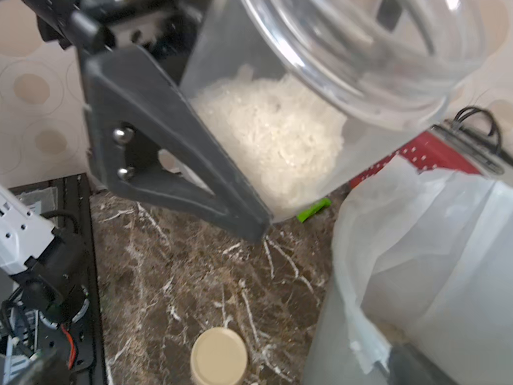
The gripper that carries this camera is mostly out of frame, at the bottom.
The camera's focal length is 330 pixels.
What is the current distance between the fingertips and the beige lid at pixel (218, 354)? Roughly 16.5 inches.
Depth to the jar at pixel (342, 36), please. It's 3.1 inches away.
Tell me how to nudge the arm so it's aiming right at the jar at pixel (342, 36). The move is 1.1 inches to the right and 3.2 inches up.
